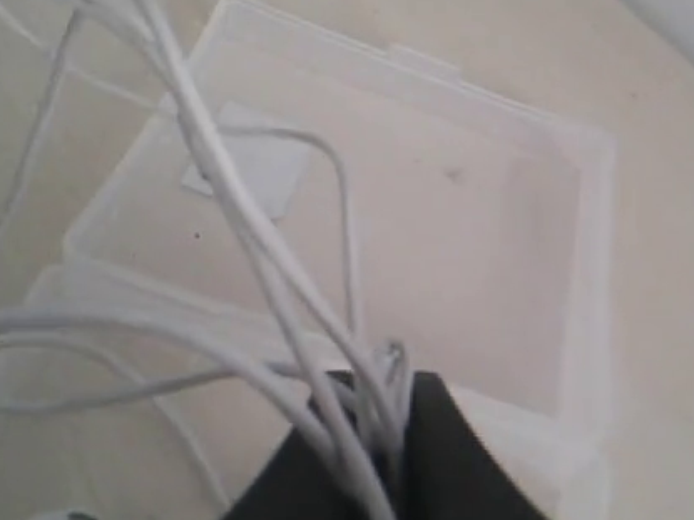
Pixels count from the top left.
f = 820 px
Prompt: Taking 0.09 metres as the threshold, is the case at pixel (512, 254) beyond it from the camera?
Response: yep

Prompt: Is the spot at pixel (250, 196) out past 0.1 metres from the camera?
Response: yep

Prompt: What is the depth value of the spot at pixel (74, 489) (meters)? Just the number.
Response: 0.149

